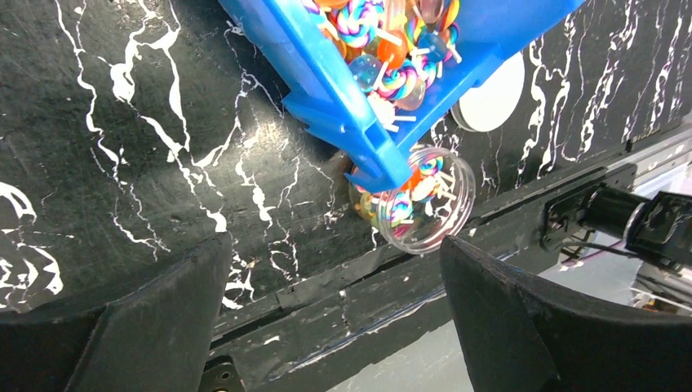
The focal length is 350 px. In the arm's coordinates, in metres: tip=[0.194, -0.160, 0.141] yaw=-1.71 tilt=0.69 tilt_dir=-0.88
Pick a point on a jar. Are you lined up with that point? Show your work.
Jar: at (424, 200)
Spot straight below the gripper: (251, 165)
Gap right in the picture ≈ 0.141 m
Gap up in the picture ≈ -0.045 m
Picture right, in the arm's axes = (cos(yaw), sin(yaw)) = (cos(-1.71), sin(-1.71)) = (-0.139, -0.990)
Picture up, in the arm's axes = (-sin(yaw), cos(yaw)) = (0.990, -0.139)
Move = gap right × picture right + gap up × picture up = 0.141 × (-0.139, -0.990) + (-0.045) × (0.990, -0.139) = (-0.064, -0.133) m
Goal = tip + move = (0.194, -0.160) + (-0.064, -0.133) = (0.130, -0.293) m
Length of the move = √((-0.064)² + (-0.133)²) = 0.148 m
Lined up (within 0.02 m)? 0.148 ≥ 0.02, so no
